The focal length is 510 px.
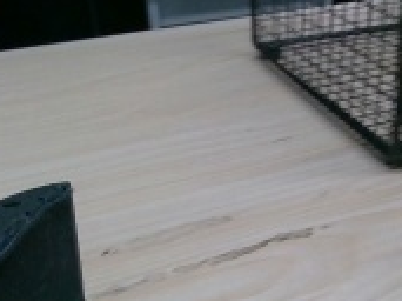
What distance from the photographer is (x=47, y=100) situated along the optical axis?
382 millimetres

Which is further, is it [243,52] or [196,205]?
[243,52]

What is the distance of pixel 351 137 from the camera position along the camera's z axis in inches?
11.39

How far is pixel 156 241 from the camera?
22.7cm

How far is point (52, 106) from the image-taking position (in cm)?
37.0

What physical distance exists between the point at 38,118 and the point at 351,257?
0.24 m

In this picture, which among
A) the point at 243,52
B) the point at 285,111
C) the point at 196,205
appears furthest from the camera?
the point at 243,52

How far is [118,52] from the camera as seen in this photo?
468 millimetres

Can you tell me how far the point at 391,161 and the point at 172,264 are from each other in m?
0.12

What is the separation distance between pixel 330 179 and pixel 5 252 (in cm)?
20.5

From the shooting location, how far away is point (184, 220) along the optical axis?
9.37 inches

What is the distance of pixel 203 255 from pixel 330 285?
0.06 m

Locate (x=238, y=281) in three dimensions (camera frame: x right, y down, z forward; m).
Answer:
(0.015, 0.051, 0.198)

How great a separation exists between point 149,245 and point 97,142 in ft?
0.36

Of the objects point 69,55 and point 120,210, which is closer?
point 120,210

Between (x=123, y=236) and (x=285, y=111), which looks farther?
(x=285, y=111)

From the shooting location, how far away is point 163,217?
242 millimetres

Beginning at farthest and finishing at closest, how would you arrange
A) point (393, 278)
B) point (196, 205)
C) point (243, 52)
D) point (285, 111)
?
point (243, 52) > point (285, 111) > point (196, 205) > point (393, 278)

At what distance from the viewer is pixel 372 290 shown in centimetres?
18.4

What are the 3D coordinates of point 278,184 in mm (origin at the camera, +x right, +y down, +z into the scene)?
(40, 17, 255)

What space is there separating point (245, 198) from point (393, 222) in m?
0.07

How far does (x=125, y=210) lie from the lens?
0.25 metres

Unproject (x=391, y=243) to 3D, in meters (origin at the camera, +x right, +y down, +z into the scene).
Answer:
(0.080, 0.039, 0.206)
